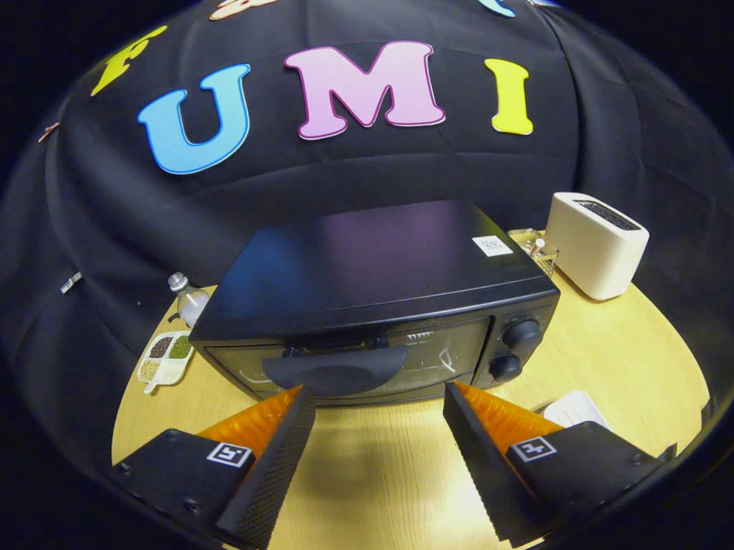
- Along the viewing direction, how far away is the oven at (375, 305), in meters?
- about 0.186 m
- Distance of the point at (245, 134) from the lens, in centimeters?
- about 52.8 cm
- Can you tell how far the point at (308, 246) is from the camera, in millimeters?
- about 280 mm
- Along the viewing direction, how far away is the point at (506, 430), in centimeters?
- about 8.1 cm
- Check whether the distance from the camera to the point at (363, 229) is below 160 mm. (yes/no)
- no
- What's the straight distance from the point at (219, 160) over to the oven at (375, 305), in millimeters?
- about 650 mm
